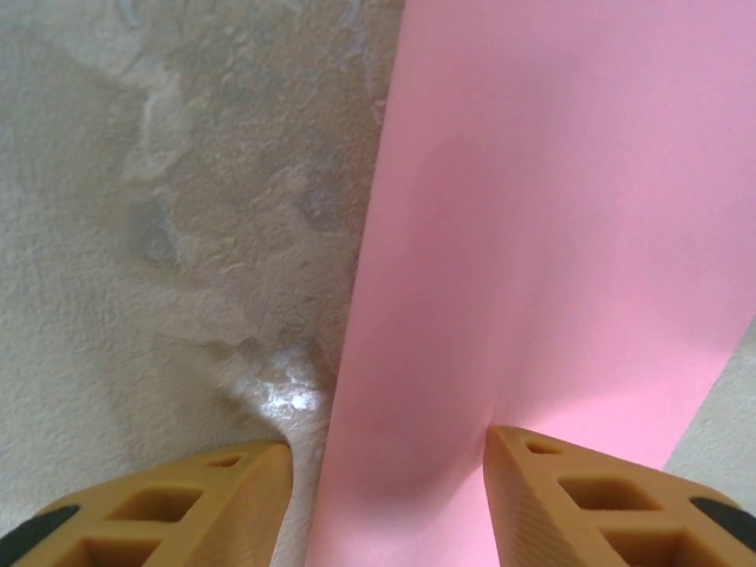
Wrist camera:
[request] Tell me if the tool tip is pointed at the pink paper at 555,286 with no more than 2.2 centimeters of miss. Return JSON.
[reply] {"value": false}
